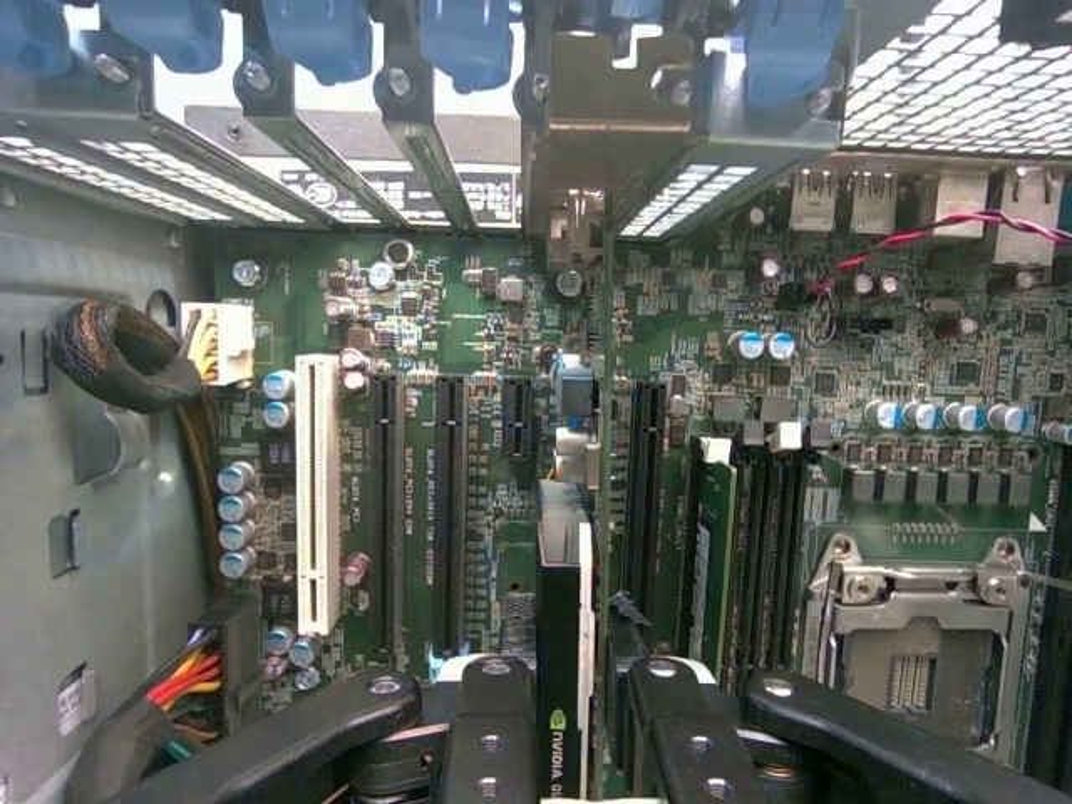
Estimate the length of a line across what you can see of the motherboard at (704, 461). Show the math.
Physical size ≈ 27.3 cm
Endpoints: (222, 428), (1057, 486)
Apparent size = √((1057 − 222)² + (486 − 428)²) = 837 px
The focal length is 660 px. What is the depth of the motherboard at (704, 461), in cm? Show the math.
Depth = focal length × physical size / apparent size = 660 × 27.3 / 837 = 21.5 cm
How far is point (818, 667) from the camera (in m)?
0.206
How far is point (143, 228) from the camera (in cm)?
17.7
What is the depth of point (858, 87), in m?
0.127
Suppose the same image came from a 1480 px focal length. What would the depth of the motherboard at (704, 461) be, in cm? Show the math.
Depth = focal length × physical size / apparent size = 1480 × 27.3 / 837 = 48.3 cm
